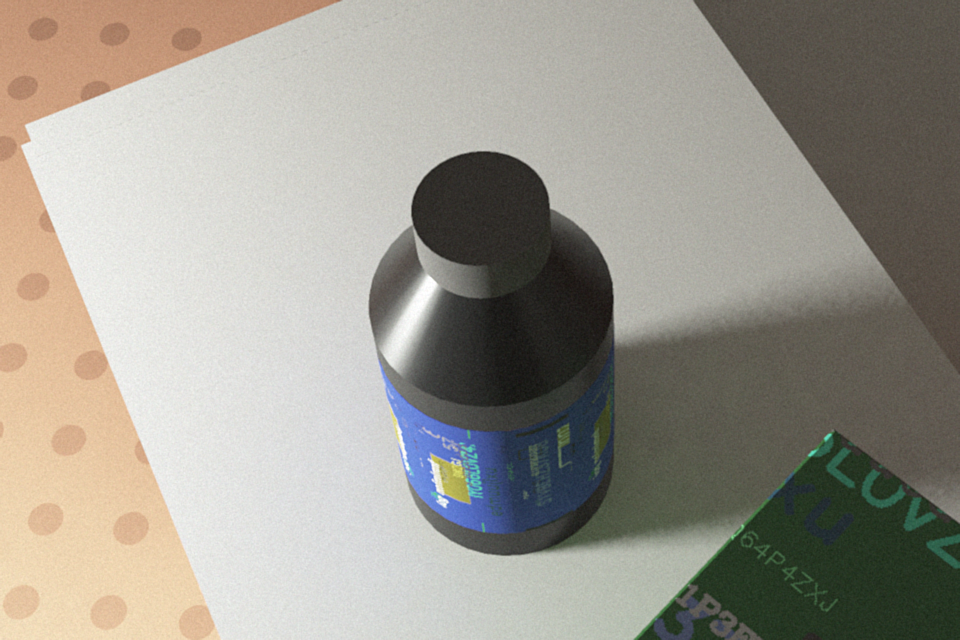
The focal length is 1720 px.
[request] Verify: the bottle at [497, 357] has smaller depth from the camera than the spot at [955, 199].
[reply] Yes
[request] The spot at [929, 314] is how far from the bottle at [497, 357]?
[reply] 41.5 centimeters
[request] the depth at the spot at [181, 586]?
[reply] 77.2 centimeters
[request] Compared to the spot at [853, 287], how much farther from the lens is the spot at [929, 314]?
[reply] 25.4 centimeters
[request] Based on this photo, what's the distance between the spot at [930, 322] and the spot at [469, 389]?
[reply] 42.0 centimeters
